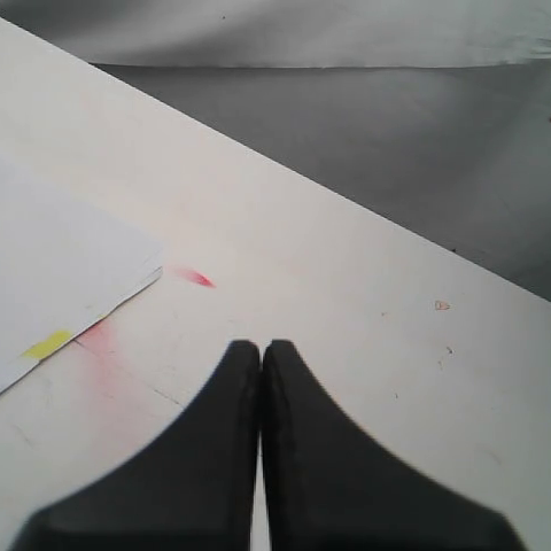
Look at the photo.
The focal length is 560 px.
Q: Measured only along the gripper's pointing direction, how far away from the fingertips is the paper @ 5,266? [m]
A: 0.252
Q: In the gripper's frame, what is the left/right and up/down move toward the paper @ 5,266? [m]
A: left: 0.163, then down: 0.067
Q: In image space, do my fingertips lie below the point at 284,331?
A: yes
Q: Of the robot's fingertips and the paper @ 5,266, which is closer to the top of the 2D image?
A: the paper @ 5,266
